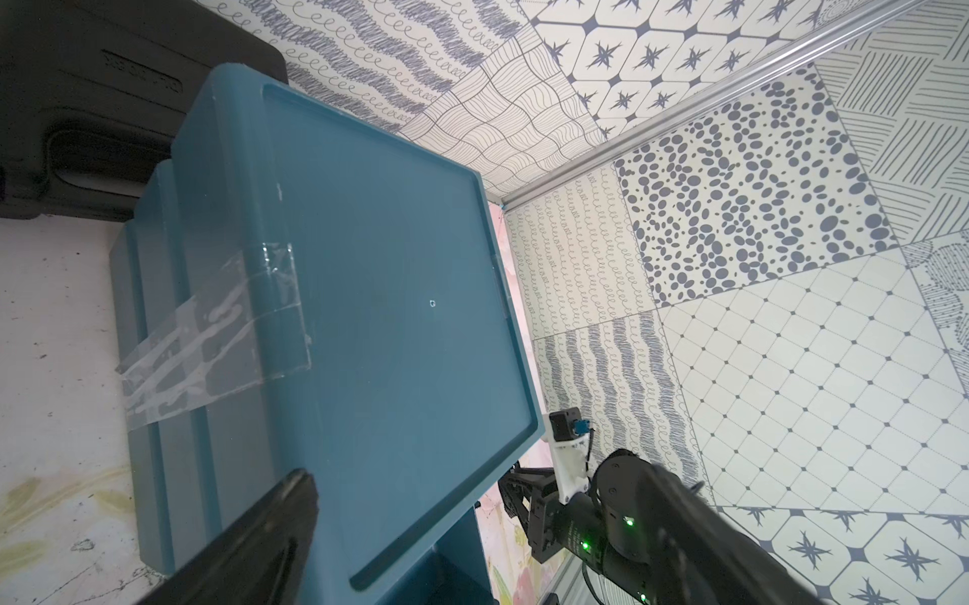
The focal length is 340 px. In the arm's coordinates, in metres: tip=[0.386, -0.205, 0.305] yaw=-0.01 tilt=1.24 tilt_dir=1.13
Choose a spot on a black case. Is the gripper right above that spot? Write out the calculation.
Black case: pixel (106, 66)
Going straight down, the gripper lands at: (350, 497)
Gap right in the image ~ -0.153 m
Gap up in the image ~ 0.240 m
Image right, in the arm's axes = (cos(yaw), sin(yaw)) = (cos(-0.01), sin(-0.01)) = (1.000, -0.010)
Image up, in the arm's axes = (-sin(yaw), cos(yaw)) = (0.010, 1.000)
Move = gap right * image right + gap up * image up = -0.153 * (1.000, -0.010) + 0.240 * (0.010, 1.000) = (-0.151, 0.242) m
Target = tip + move = (0.386, -0.205) + (-0.151, 0.242) = (0.235, 0.037) m
Length of the move = sqrt((-0.151)**2 + 0.242**2) = 0.285 m
Lined up (within 0.02 m)? 0.285 >= 0.02, so no
